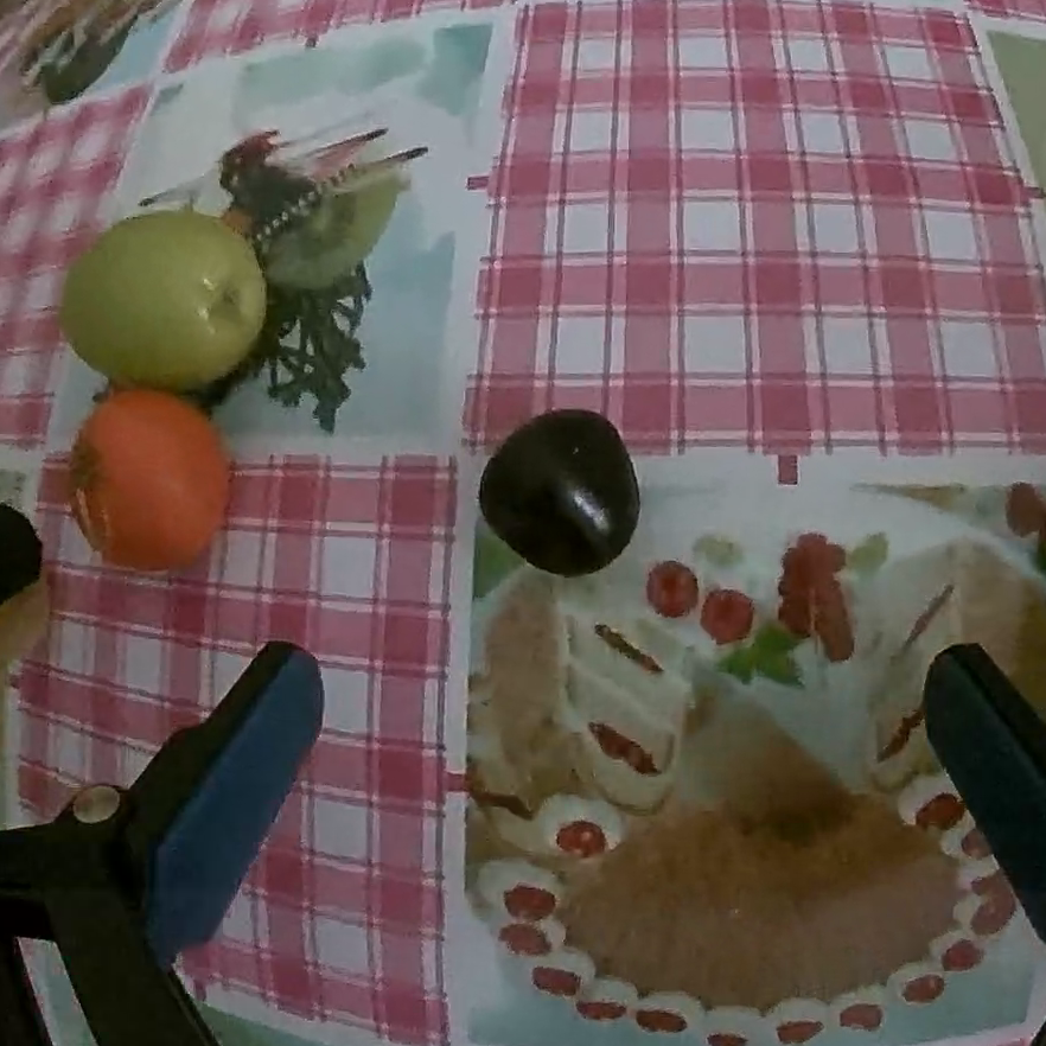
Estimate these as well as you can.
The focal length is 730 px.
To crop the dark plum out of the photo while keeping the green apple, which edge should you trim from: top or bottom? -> bottom
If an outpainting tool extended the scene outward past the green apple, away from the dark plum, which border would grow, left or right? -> left
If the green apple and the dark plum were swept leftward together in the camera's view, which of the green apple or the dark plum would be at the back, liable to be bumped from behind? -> the dark plum
